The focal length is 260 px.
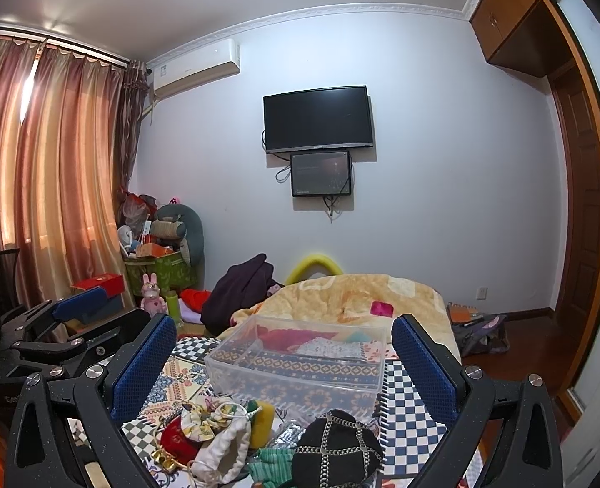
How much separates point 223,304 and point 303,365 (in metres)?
0.68

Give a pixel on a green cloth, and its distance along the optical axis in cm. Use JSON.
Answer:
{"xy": [271, 463], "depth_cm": 19.4}

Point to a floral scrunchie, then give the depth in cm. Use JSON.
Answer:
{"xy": [203, 418], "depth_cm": 27.6}

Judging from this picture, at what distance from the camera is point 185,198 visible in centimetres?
196.2

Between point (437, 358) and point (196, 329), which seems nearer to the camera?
point (437, 358)

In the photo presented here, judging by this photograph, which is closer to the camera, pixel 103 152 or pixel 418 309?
pixel 418 309

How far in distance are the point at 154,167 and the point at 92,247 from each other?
3.053 feet

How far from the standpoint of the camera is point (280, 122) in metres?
1.63

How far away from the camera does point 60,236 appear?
116.7 centimetres

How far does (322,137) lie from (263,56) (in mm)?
882

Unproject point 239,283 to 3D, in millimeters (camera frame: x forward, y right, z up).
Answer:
(1112, -265, -174)

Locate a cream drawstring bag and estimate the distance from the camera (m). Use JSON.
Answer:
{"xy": [223, 448], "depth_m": 0.203}

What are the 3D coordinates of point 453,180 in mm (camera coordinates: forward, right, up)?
(1502, 1058, 431)

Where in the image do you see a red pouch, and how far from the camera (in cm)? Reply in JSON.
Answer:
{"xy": [176, 440], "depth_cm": 22.6}

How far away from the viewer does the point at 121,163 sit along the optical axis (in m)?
1.76

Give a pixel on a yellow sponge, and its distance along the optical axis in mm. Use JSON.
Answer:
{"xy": [263, 423], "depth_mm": 248}

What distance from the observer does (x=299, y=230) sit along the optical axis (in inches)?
71.19

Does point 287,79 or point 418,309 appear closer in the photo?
point 418,309

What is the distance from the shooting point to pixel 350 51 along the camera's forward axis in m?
1.49

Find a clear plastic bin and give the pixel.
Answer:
(302, 361)

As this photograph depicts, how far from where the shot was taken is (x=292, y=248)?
1.84 meters

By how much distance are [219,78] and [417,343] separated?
2.27 metres

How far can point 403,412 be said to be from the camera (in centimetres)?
29.3
